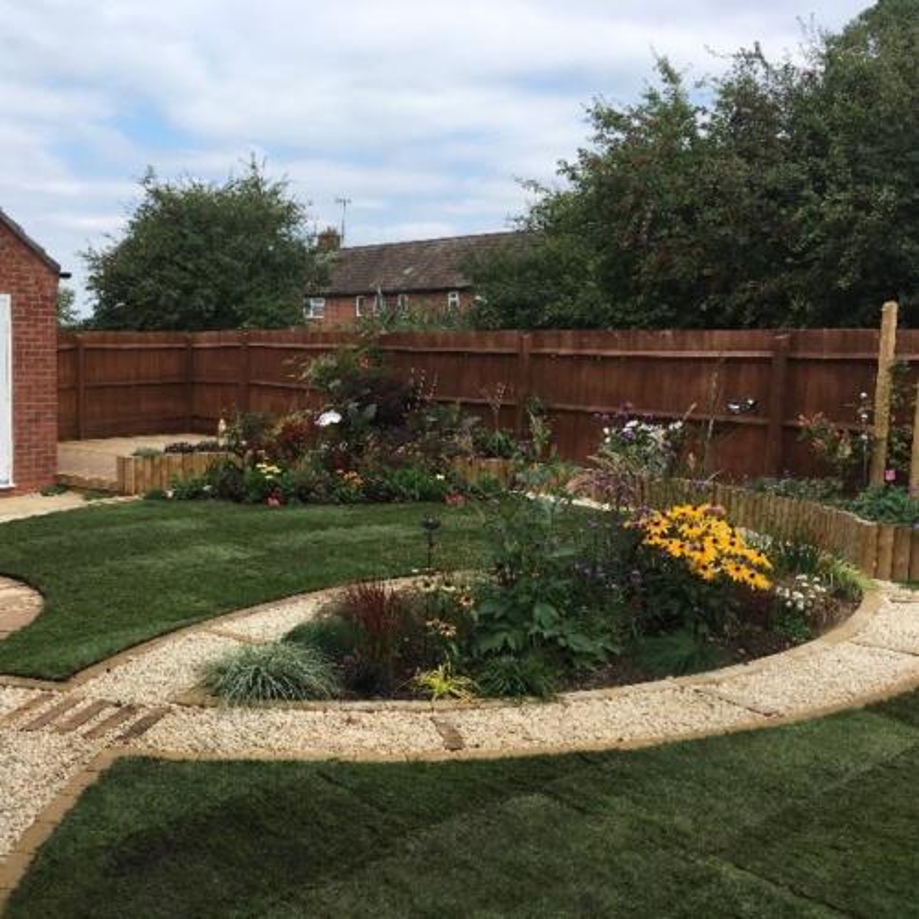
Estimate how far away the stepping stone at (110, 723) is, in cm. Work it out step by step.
Endpoints: (86, 739), (136, 706)
True size ~ 25.1 cm
Size in the image = sqrt((136 - 86)**2 + (739 - 706)**2) = 60 px
Focal length ~ 1100 px
Depth = focal length * true size / size in the image = 1100 * 25.1 / 60 = 460.2 cm
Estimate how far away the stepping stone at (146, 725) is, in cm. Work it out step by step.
Endpoints: (121, 742), (166, 707)
True size ~ 24.1 cm
Size in the image = sqrt((166 - 121)**2 + (742 - 707)**2) = 57 px
Depth = focal length * true size / size in the image = 1100 * 24.1 / 57 = 465.1 cm
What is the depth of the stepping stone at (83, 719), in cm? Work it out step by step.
Endpoints: (59, 733), (108, 701)
True size ~ 25.1 cm
Size in the image = sqrt((108 - 59)**2 + (733 - 701)**2) = 59 px
Depth = focal length * true size / size in the image = 1100 * 25.1 / 59 = 468.0 cm
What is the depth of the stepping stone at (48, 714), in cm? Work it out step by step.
Endpoints: (25, 731), (78, 698)
True size ~ 27.3 cm
Size in the image = sqrt((78 - 25)**2 + (731 - 698)**2) = 62 px
Depth = focal length * true size / size in the image = 1100 * 27.3 / 62 = 484.4 cm
